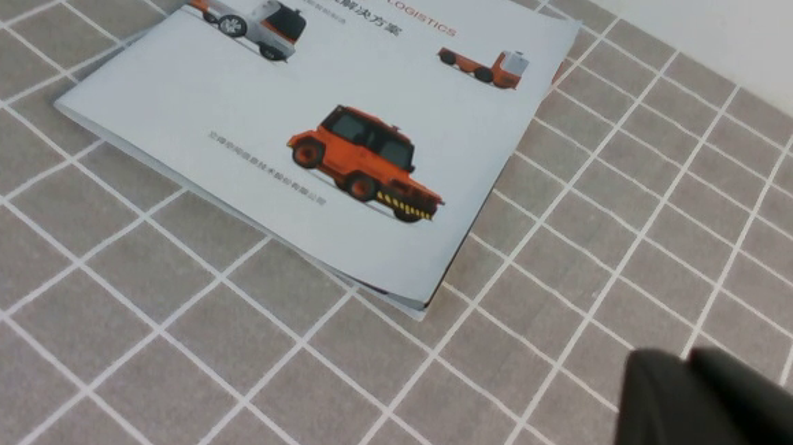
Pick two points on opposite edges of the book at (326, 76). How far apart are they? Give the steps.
True span ~ 21.1 cm
Opposite edges: (191, 1), (498, 172)
Span in pixels = sqrt((498 - 191)**2 + (172 - 1)**2) = 351 px
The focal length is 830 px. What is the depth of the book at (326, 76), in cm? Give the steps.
Distance from the camera = focal length * true span / span in pixels = 830 * 21.1 / 351 = 49.9 cm
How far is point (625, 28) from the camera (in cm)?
61.8
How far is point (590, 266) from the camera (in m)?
0.451
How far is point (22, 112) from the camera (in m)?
0.417
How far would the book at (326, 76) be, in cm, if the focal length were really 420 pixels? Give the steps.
Distance from the camera = focal length * true span / span in pixels = 420 * 21.1 / 351 = 25.2 cm
